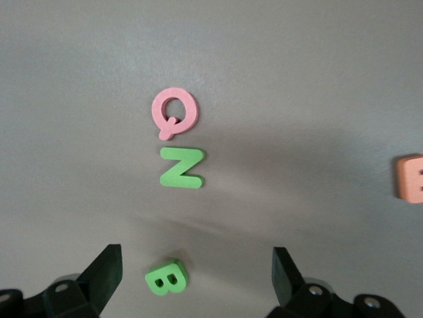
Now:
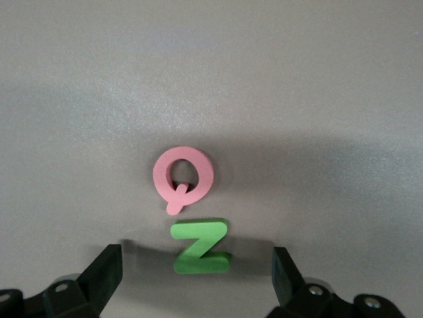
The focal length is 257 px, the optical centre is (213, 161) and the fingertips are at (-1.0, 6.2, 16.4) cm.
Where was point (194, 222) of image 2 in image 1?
[179, 147]
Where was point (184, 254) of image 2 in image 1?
[168, 171]
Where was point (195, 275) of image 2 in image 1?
[175, 188]
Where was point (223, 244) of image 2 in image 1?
[199, 168]
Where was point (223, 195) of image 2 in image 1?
[203, 131]
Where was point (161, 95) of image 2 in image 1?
[165, 46]
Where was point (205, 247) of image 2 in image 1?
[185, 167]
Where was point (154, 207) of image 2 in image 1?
[150, 134]
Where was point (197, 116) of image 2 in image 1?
[191, 65]
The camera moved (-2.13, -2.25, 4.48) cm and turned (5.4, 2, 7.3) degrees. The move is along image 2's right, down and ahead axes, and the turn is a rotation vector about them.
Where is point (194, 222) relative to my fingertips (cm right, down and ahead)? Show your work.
Match in image 1: (179, 147)
Lens distortion: small
Corrected for the turn = (179, 147) rotated by (-5.4, -2, -7.3) degrees = (170, 176)
Disparity in y = 176 - 222 = -46 px
Pixels from centre = 176 - 161 = 15 px
Depth = (focal length × move down - pixels from centre × move ahead) / disparity = (257 × (-2.25) - 15 × 4.48) / (-46) = (-578.25 - 67.2) / (-46) = -645.45 / (-46) = 14.0 cm
Right of the camera = (x - centre x) × depth / focal length = (194 - 213) × 14.0 / 257 = -1.0 cm
Down from the camera = (y - centre y) × depth / focal length = (222 - 161) × 14.0 / 257 = 3.3 cm
Offset = (right, down, depth) - fingertips = (-1.0, 3.3, 14.0) - (-1.0, 6.2, 16.4) = (0.0, -2.9, -2.4) cm
If I closed now, would that point be between the fingertips? no
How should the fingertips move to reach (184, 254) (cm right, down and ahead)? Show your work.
Match in image 1: (168, 171)
Lens distortion: small
Corrected for the turn = (168, 171) rotated by (-5.4, -2, -7.3) degrees = (161, 202)
Disparity in y = 202 - 254 = -52 px
Pixels from centre = 202 - 161 = 41 px
Depth = (focal length × move down - pixels from centre × move ahead) / disparity = (257 × (-2.25) - 41 × 4.48) / (-52) = (-578.25 - 183.68) / (-52) = -761.93 / (-52) = 14.7 cm
Right of the camera = (x - centre x) × depth / focal length = (184 - 213) × 14.7 / 257 = -1.7 cm
Down from the camera = (y - centre y) × depth / focal length = (254 - 161) × 14.7 / 257 = 5.3 cm
Offset = (right, down, depth) - fingertips = (-1.7, 5.3, 14.7) - (-1.0, 6.2, 16.4) = (-0.7, -0.9, -1.7) cm
If I closed now, would that point be between the fingertips? maybe
